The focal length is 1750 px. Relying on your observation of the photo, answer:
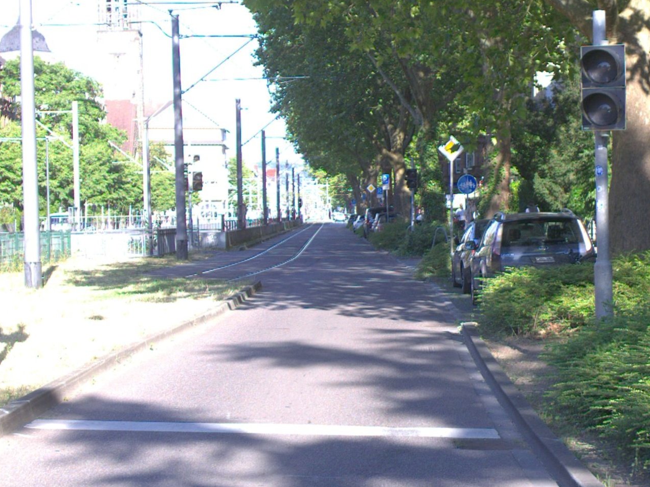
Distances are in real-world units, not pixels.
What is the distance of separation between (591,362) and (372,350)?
5.54m

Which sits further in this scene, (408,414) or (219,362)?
(219,362)

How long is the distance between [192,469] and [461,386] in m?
5.07

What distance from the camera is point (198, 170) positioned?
54.9 meters

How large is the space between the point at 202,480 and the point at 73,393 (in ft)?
14.0

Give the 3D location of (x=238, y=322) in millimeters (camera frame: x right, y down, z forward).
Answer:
(-1087, 993, 22051)

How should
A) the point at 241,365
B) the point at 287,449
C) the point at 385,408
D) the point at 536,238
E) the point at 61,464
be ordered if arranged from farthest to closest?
the point at 536,238, the point at 241,365, the point at 385,408, the point at 287,449, the point at 61,464

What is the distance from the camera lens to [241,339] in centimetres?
1926

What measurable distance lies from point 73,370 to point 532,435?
4.31 meters

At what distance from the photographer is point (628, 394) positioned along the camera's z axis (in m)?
12.0

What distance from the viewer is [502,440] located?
12.0 m

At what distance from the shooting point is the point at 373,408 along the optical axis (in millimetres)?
13523

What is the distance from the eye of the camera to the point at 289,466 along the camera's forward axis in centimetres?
1045

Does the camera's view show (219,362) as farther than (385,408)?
Yes

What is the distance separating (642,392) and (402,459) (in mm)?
1537

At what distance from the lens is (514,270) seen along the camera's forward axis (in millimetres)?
22180

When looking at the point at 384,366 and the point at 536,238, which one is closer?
the point at 384,366

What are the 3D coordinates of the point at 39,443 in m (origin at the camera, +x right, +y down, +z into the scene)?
(-1.84, 1.28, 11.29)

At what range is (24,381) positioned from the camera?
1331cm

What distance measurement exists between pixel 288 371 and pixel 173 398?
2457mm

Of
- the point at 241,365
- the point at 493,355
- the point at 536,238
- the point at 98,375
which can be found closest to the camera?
the point at 98,375

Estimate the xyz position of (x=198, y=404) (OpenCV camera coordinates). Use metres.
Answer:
(-0.97, 1.22, 13.37)

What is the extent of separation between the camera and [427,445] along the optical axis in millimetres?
11596
